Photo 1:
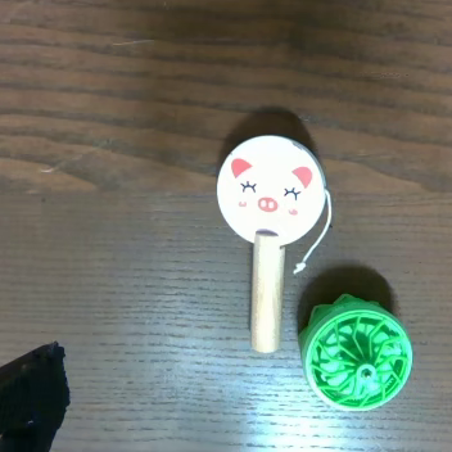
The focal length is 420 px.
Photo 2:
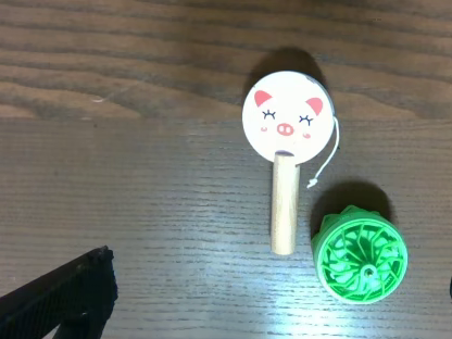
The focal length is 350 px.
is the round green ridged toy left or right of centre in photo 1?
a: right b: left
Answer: a: right
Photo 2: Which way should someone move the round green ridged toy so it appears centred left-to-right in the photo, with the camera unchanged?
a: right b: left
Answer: b: left
